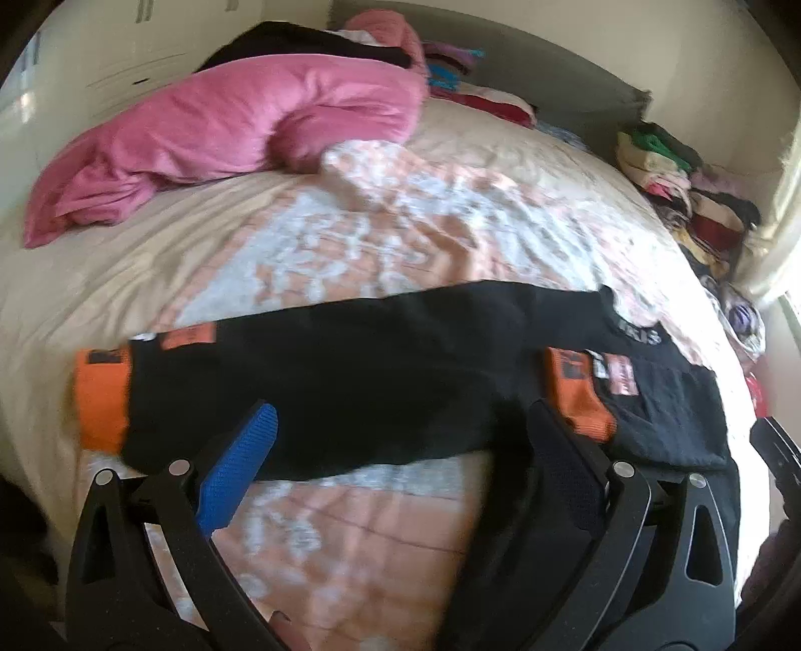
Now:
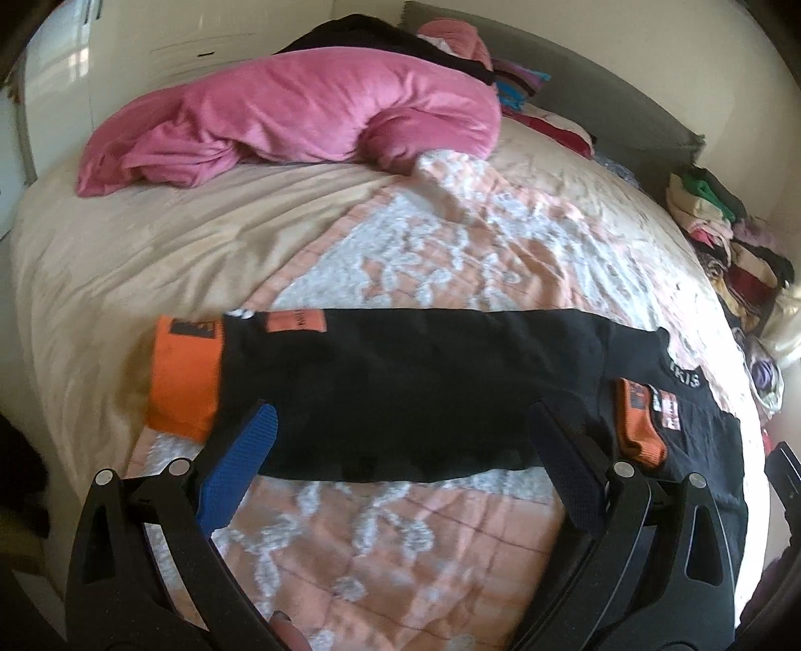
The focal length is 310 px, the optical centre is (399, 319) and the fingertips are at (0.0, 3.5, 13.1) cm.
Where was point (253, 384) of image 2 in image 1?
[157, 400]
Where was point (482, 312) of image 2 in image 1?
[373, 298]
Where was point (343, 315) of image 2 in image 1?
[232, 323]
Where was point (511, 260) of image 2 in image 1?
[415, 240]
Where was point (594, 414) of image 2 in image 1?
[506, 393]
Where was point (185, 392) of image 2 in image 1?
[103, 414]
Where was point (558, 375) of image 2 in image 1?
[462, 354]
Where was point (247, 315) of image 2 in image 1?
[149, 337]
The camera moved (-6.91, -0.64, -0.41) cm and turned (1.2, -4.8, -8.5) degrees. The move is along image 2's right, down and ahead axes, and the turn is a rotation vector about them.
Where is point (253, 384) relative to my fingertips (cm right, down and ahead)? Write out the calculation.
In image 1: (157, 400)
Lens distortion: too large to triangulate
Depth ~ 16.8 cm
Right of the camera ~ -8.8 cm
Down from the camera ~ 3.9 cm
Offset = (right, down, depth) - fingertips = (-8.8, 3.9, 16.8) - (0.0, 3.5, 13.1) = (-8.8, 0.4, 3.7) cm
Between the fingers? no
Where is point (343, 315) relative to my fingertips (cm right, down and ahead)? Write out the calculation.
In image 1: (232, 323)
Lens distortion: too large to triangulate
Depth ~ 23.1 cm
Right of the camera = (x - centre x) * depth / focal length = (343 - 399) * 23.1 / 310 = -4.2 cm
Down from the camera = (y - centre y) * depth / focal length = (315 - 319) * 23.1 / 310 = -0.3 cm
Offset = (right, down, depth) - fingertips = (-4.2, -0.3, 23.1) - (0.0, 3.5, 13.1) = (-4.2, -3.8, 10.0) cm
Between the fingers? no
